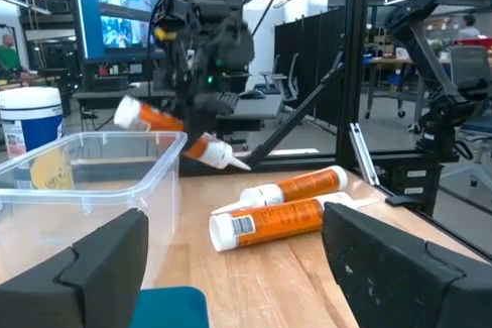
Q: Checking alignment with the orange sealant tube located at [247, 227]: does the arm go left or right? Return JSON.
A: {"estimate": "right"}
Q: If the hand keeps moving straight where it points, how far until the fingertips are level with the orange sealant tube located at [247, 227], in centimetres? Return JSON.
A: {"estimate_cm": 28.2}
